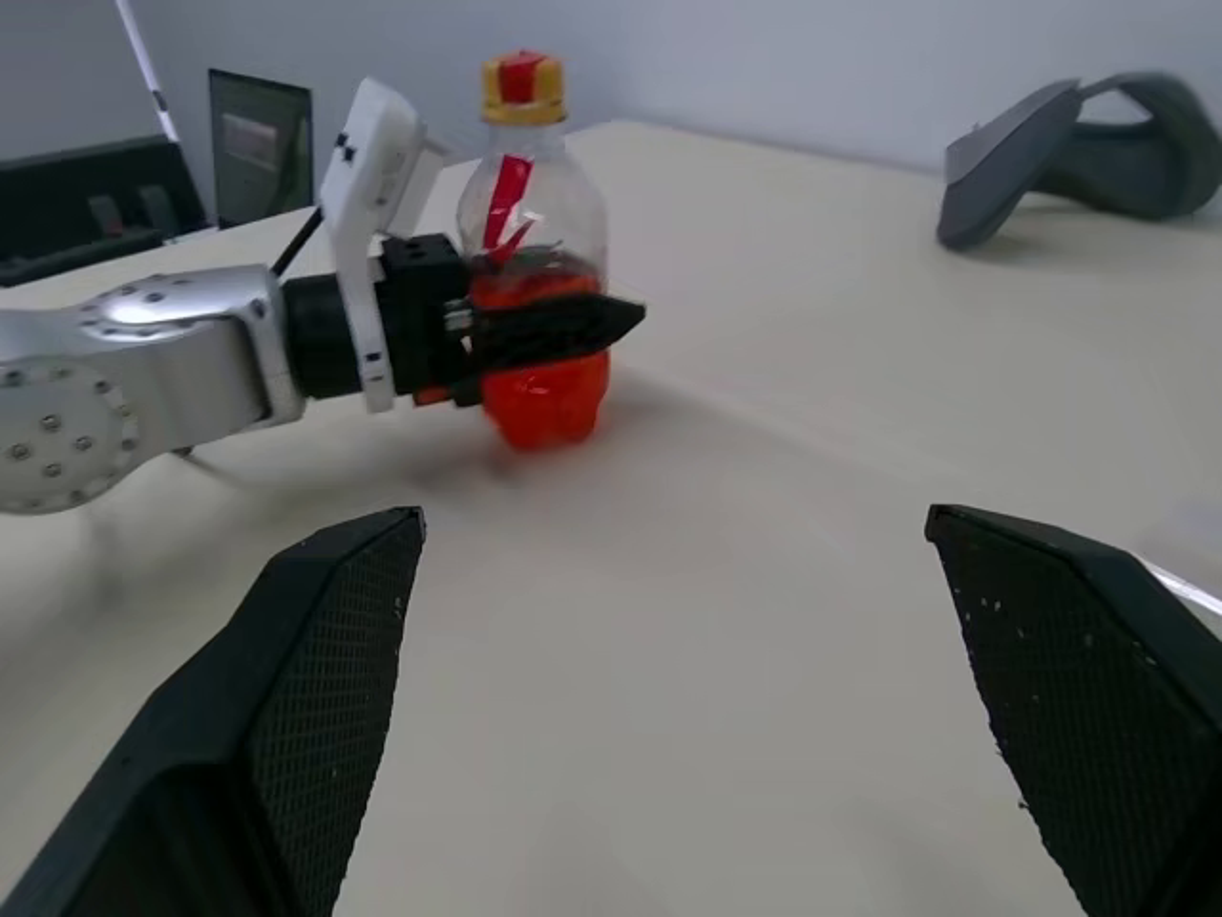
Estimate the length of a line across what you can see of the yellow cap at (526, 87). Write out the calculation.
Physical size ~ 2.9 cm
Endpoints: (484, 87), (562, 87)
Size in pixels = 562 - 484 = 78 px
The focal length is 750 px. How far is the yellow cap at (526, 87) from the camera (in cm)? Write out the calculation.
Distance from the camera = focal length * physical size / size in pixels = 750 * 2.9 / 78 = 27.9 cm
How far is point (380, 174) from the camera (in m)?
0.258
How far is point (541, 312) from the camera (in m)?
0.300
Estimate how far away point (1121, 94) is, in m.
0.524
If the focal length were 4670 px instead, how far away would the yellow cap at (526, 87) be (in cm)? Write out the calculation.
Distance from the camera = focal length * physical size / size in pixels = 4670 * 2.9 / 78 = 173.6 cm
